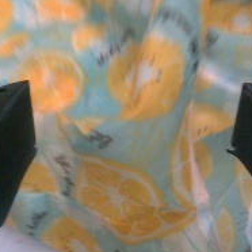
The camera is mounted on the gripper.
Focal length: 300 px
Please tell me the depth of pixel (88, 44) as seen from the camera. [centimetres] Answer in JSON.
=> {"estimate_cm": 22.2}
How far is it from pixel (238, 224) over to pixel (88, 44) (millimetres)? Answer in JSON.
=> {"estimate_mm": 161}
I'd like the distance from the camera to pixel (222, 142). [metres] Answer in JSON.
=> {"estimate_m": 0.195}
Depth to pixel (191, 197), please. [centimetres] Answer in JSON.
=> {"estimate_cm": 17.0}
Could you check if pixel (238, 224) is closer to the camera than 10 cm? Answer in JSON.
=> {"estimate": false}
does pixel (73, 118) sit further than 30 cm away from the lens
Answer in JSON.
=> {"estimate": false}
